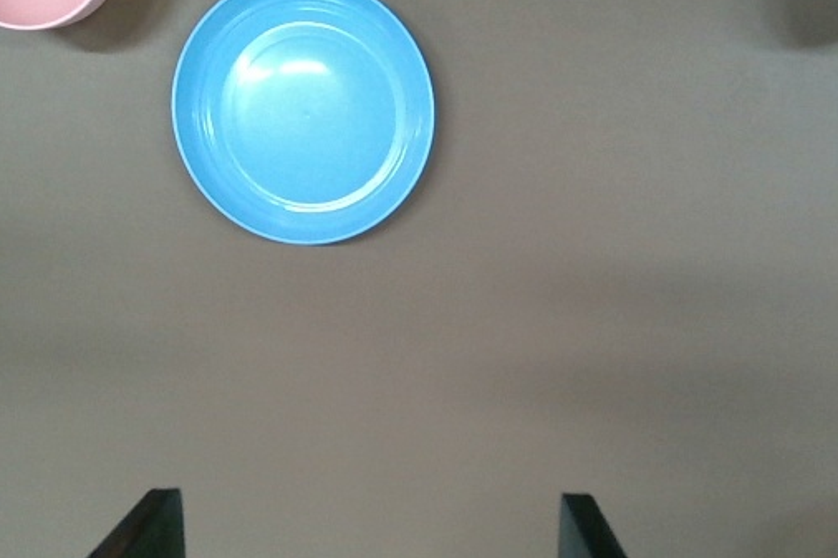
Q1. How much further along its pointing direction must the tool tip go to reach the level of the blue plate at (x=303, y=98)?
1: 35.2 centimetres 2: 68.5 centimetres 3: 133.4 centimetres
A1. 1

Q2. To get the tool pointing straight at the blue plate at (x=303, y=98), which way do I go and by how much?
1: 7.6 centimetres left; 15.7 centimetres up 2: 7.6 centimetres right; 15.7 centimetres down 3: 7.6 centimetres right; 15.7 centimetres up 4: 7.6 centimetres left; 15.7 centimetres down
A2. 1

